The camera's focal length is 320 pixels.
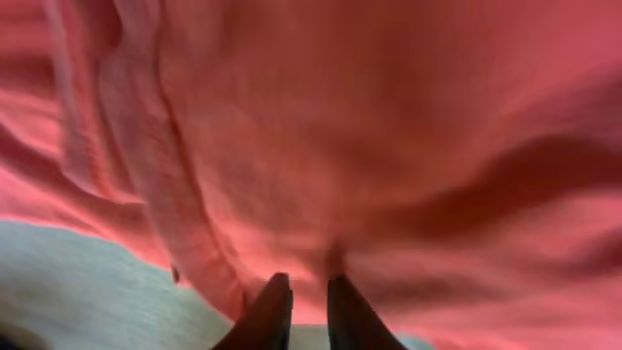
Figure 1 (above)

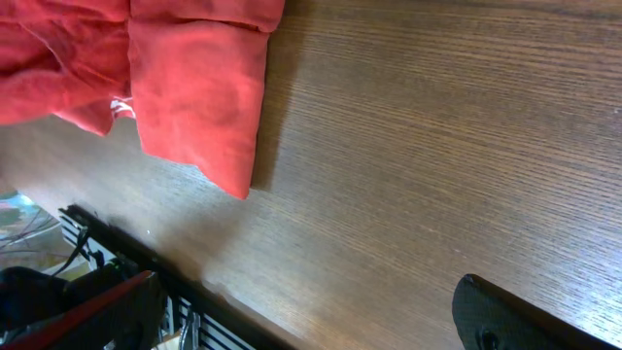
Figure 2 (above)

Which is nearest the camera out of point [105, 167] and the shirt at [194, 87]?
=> the shirt at [194, 87]
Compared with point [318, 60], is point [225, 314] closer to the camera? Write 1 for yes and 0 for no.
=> 0
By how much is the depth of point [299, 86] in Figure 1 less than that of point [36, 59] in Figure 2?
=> 15.1cm
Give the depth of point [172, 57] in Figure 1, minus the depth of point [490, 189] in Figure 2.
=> -10.1cm
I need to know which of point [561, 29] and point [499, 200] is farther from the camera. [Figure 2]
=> point [499, 200]
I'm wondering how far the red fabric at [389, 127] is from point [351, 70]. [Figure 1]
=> 1.5cm
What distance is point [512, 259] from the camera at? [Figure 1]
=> 7.5cm
